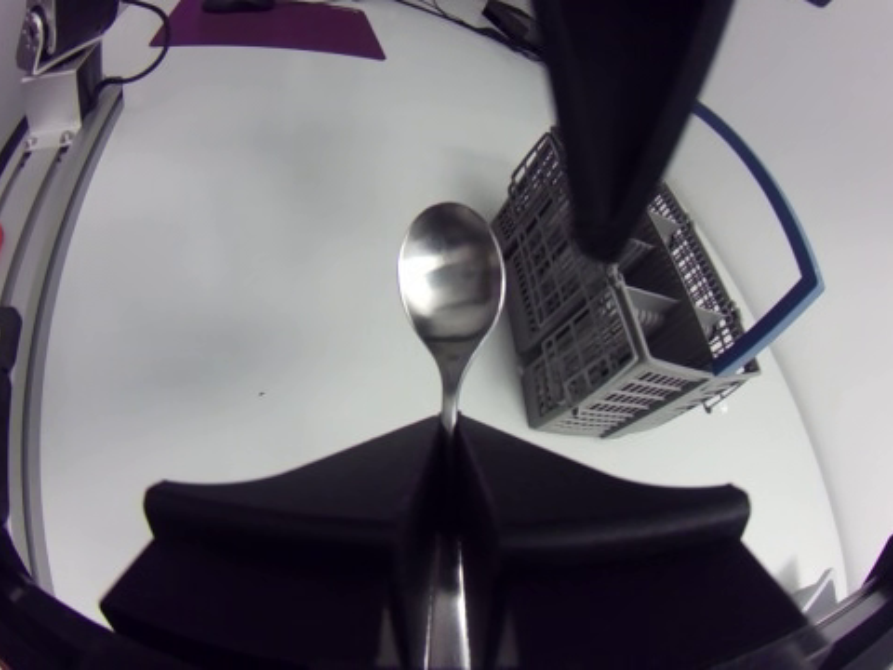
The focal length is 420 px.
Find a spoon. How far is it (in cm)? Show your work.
Position in the image: (447, 263)
Endpoints: (412, 321), (495, 321)
Size in pixels = 495 - 412 = 83 px
Real size ≈ 2.2 cm
Depth = focal length * real size / size in pixels = 420 * 2.2 / 83 = 11.1 cm
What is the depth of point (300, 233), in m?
0.306
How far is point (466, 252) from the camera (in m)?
0.109
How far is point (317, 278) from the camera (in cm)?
29.1
